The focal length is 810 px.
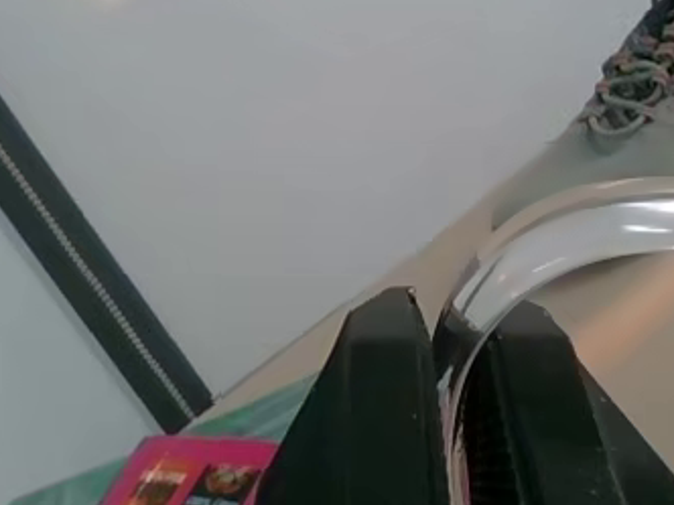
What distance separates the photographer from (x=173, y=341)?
755 millimetres

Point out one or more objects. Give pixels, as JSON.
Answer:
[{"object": "clear handle", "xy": [616, 218]}]

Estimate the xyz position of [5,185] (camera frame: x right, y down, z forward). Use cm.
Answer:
(-28.6, -5.8, 70.2)

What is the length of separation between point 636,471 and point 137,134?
0.705 meters

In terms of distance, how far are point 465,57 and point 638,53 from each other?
0.367 metres

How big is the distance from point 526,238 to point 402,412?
0.026 metres

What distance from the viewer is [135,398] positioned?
0.752m

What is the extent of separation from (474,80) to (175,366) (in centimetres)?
41.4

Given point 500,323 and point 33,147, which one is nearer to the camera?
point 500,323

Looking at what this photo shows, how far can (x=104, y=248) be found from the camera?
0.730m

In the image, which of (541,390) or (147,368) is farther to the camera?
(147,368)

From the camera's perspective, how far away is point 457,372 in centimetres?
8.2

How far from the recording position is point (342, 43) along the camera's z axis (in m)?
0.781

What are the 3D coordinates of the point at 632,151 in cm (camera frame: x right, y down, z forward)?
(15.9, -5.5, 43.2)

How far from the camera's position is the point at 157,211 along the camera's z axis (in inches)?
29.24

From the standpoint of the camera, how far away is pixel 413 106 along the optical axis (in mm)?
812

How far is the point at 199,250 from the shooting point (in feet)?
2.485
